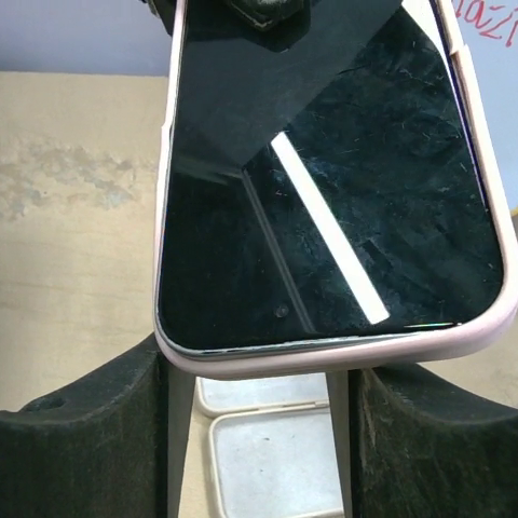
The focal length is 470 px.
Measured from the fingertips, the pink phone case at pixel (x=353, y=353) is 6.5cm away.
